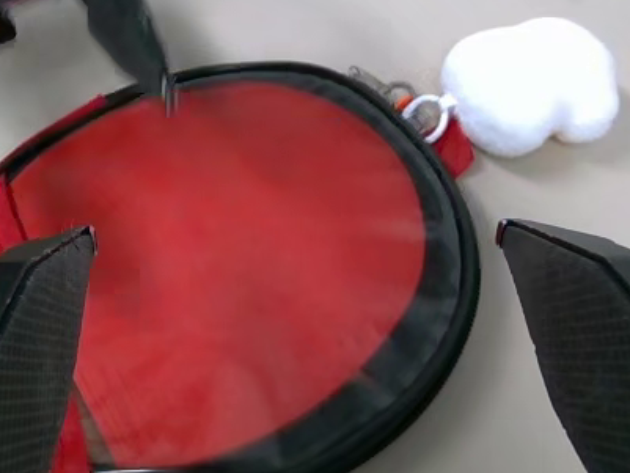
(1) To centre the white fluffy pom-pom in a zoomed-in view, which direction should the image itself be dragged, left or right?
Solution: left
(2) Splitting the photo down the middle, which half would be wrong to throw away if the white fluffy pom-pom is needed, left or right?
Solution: right
